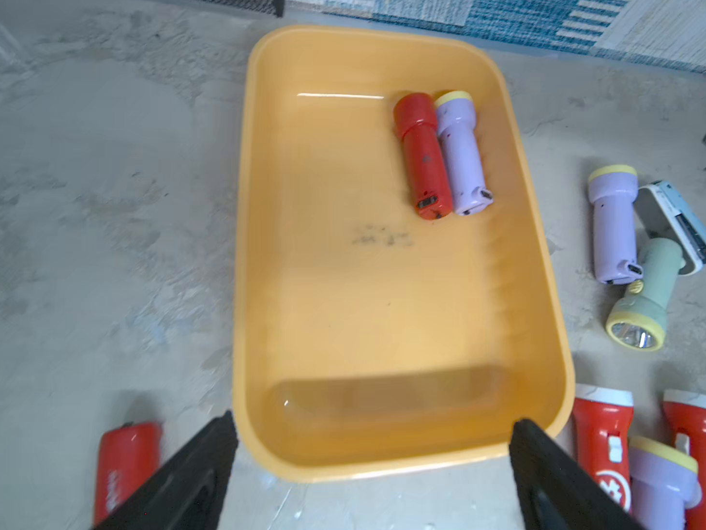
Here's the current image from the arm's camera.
| the spot at pixel <456, 381> distance from lens | 29.6 cm. |
| lens-to-spot at pixel <110, 0> distance | 38.0 cm. |
| estimated depth of the spot at pixel <494, 96> | 32.4 cm. |
| d_depth(the spot at pixel <613, 16>, the spot at pixel <518, 142>) | 10.7 cm. |
| the spot at pixel <54, 469> z distance from camera | 25.5 cm. |
| the spot at pixel <673, 70> depth value | 47.3 cm. |
| the spot at pixel <673, 70>–the spot at pixel <494, 96> distance | 41.4 cm. |
